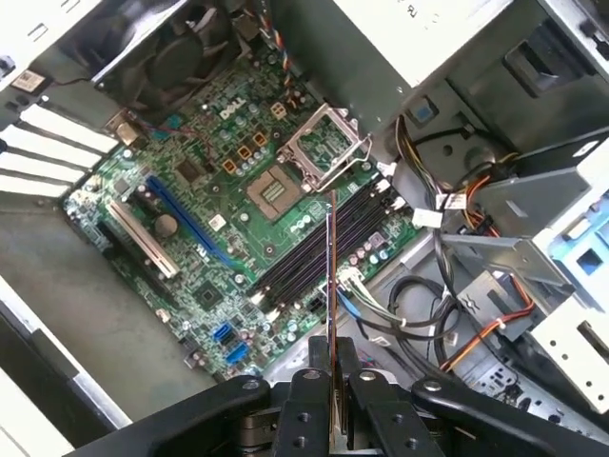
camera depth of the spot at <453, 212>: 13.8in
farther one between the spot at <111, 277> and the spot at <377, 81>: The spot at <111, 277>
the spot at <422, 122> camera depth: 14.1in
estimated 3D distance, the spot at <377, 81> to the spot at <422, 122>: 5.4in
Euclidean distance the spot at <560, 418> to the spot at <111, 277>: 15.0in
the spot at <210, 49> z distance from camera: 10.5in
